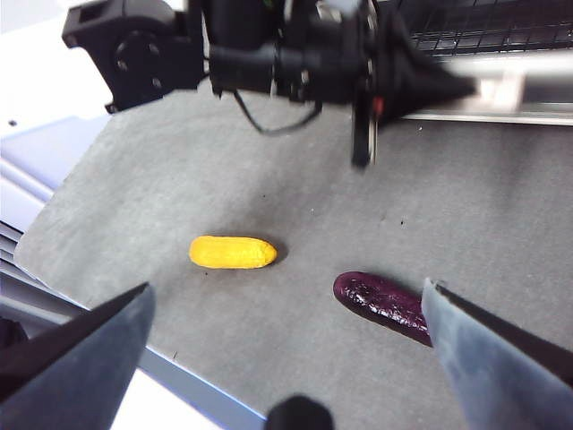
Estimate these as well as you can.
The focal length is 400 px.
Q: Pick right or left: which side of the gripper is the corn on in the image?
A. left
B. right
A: A
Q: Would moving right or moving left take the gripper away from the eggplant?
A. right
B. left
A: B
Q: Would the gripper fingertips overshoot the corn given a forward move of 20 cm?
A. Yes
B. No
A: B
